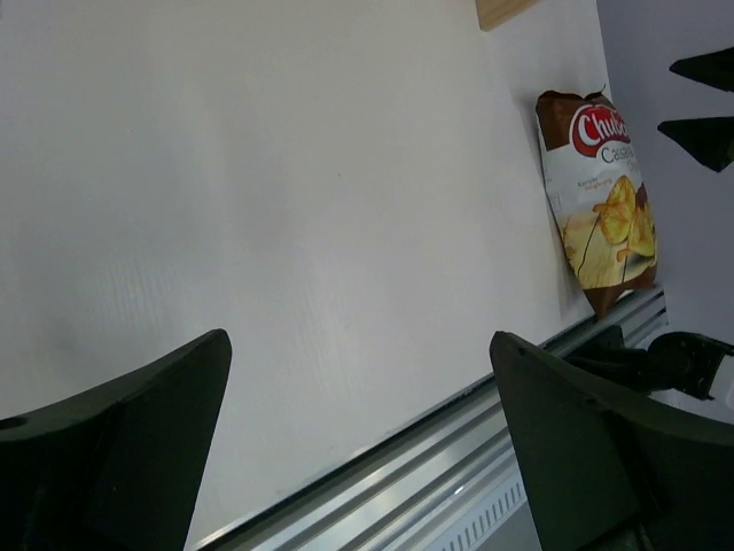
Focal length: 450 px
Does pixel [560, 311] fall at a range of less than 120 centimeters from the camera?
Yep.
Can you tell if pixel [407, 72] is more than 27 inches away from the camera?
Nope.
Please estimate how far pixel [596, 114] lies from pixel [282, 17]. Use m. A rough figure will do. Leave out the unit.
0.39
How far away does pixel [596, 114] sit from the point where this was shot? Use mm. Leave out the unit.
525
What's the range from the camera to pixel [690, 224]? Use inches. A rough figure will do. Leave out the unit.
29
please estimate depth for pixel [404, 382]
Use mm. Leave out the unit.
387
